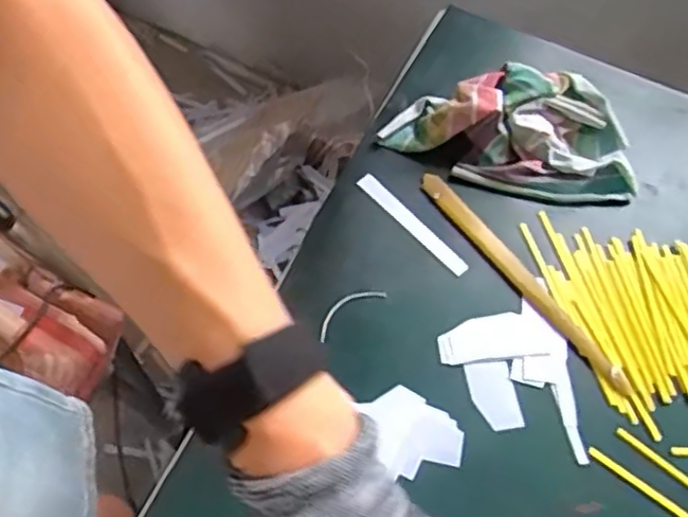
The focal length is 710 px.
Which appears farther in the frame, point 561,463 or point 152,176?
point 561,463

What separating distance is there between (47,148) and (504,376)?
345mm

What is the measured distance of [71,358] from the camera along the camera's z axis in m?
0.690

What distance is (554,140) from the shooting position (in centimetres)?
55.6

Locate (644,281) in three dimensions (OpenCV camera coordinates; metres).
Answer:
(0.223, 0.017, 0.531)

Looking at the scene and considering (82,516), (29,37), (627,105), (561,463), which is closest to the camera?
(29,37)

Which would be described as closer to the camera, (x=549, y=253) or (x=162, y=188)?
(x=162, y=188)

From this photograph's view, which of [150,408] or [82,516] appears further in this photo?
[150,408]

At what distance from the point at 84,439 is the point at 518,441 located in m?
0.323

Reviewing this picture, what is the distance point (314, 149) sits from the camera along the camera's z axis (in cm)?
120.2

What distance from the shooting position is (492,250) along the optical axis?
1.765 ft

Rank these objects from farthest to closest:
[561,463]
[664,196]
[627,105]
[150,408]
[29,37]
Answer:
[150,408] > [627,105] > [664,196] > [561,463] > [29,37]

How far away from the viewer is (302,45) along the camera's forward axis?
4.727ft

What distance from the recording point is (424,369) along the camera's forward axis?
0.487 m

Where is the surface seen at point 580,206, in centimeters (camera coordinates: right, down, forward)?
(18.6, -4.1, 56.3)

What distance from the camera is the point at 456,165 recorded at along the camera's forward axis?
565mm

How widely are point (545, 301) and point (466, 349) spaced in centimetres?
7.1

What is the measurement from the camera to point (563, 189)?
0.558m

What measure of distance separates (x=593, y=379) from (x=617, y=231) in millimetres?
140

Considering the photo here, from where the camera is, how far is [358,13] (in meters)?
1.333

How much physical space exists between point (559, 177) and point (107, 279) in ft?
1.304

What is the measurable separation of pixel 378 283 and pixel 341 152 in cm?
70.5

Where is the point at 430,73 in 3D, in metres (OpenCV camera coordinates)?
(0.074, -0.158, 0.610)
